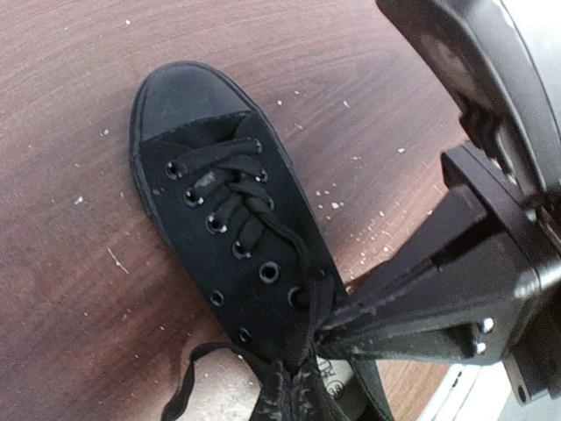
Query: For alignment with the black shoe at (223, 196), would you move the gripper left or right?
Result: left
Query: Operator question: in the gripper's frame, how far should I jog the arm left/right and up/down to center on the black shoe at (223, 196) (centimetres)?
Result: left: 3.2, up: 4.1
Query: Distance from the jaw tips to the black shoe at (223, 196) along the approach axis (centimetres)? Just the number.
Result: 6.2
